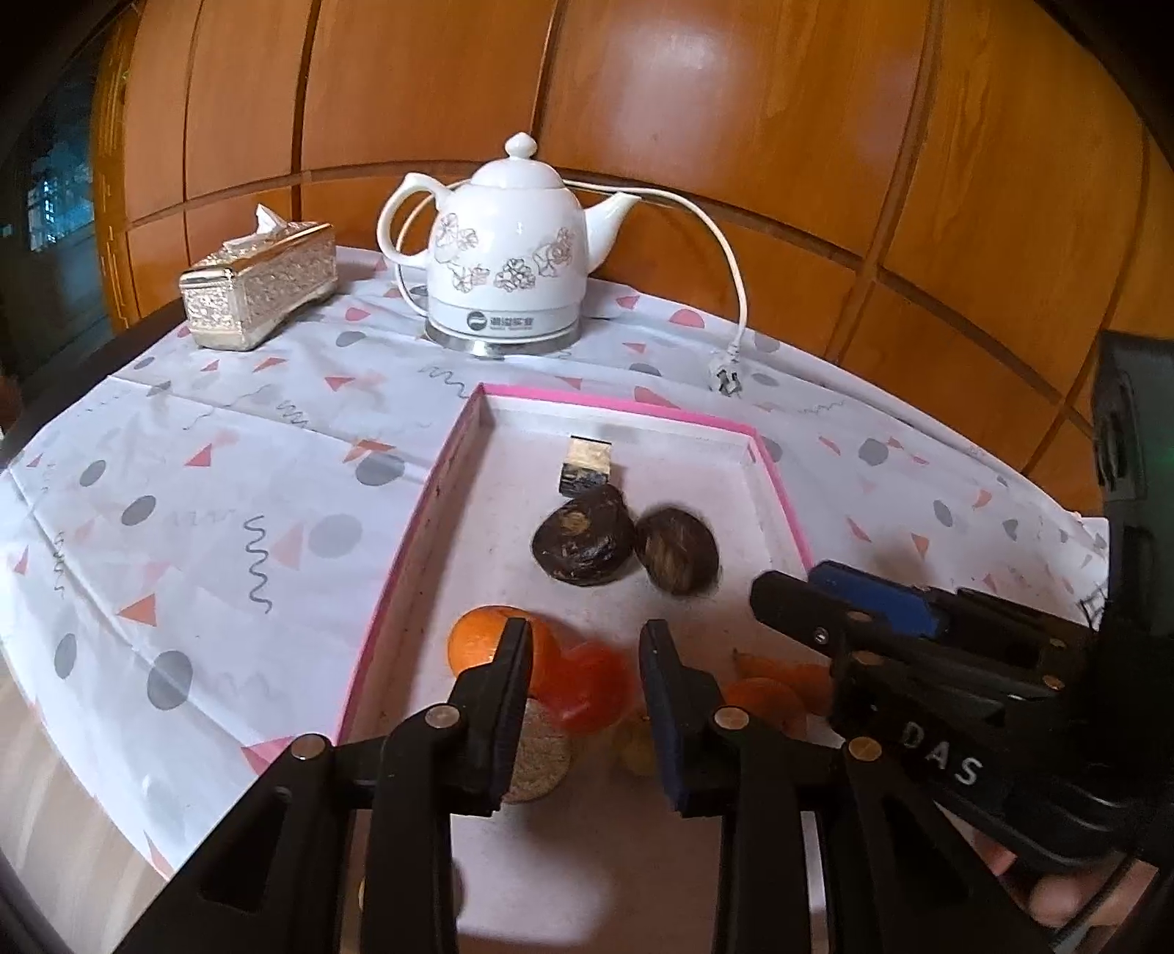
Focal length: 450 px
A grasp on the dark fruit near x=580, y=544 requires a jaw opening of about 45 millimetres.
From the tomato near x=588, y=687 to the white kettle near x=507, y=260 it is 310 millimetres.
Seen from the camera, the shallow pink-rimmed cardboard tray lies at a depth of 120 millimetres.
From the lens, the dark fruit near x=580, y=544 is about 192 millimetres away.
